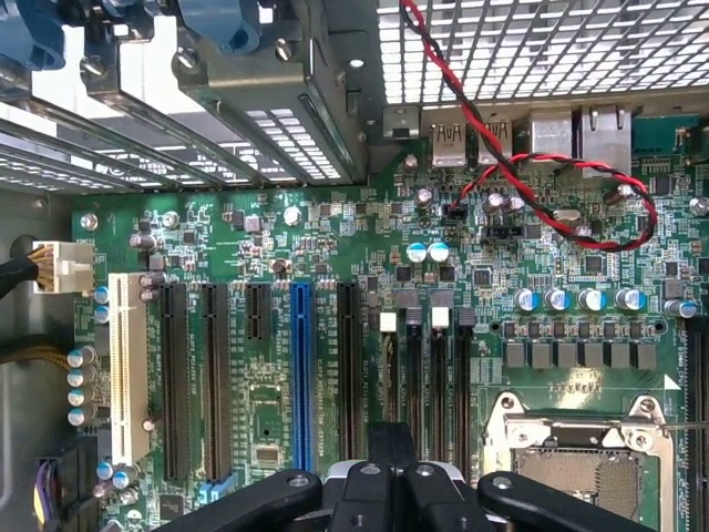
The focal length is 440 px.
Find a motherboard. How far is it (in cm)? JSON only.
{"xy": [259, 324], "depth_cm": 19.1}
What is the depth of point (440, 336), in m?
0.184
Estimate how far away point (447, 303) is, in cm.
18.5
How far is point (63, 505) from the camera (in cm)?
18.8
